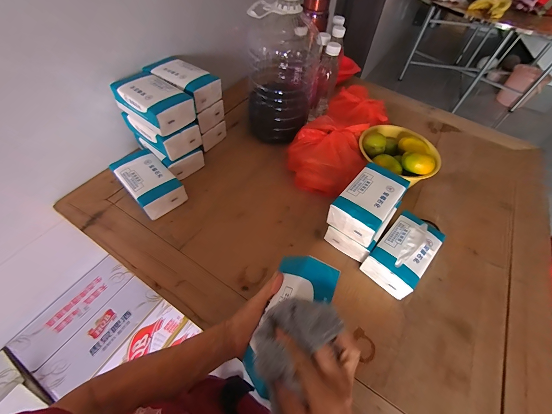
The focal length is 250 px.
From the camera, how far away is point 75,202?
55.8 centimetres

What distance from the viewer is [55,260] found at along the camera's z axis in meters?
0.624

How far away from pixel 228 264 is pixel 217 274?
0.090ft

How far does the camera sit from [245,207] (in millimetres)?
575

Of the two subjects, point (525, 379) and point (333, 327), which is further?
point (525, 379)

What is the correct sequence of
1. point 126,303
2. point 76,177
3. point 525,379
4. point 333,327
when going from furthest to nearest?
point 126,303, point 76,177, point 525,379, point 333,327

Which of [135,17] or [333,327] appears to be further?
[135,17]

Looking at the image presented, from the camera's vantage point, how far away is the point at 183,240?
513 millimetres

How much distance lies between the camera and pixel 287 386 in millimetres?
233

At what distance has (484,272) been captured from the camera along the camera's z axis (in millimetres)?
509

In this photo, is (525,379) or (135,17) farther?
(135,17)

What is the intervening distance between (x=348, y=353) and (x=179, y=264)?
1.117 ft

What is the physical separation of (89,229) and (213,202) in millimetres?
254

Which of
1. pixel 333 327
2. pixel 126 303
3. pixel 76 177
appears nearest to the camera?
pixel 333 327

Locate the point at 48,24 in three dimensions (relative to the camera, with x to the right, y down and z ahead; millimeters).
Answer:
(-400, -320, 442)

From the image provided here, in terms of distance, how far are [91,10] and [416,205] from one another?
804 mm

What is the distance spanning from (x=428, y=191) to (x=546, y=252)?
0.852ft

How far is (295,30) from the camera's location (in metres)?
0.655

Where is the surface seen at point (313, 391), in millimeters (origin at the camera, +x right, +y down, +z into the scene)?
(35, 174, 238)

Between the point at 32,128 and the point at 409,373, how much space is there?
787 millimetres

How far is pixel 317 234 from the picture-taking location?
0.541 metres

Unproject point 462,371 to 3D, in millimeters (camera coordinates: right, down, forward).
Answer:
(305, 268, 411)

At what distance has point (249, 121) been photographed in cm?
71.3
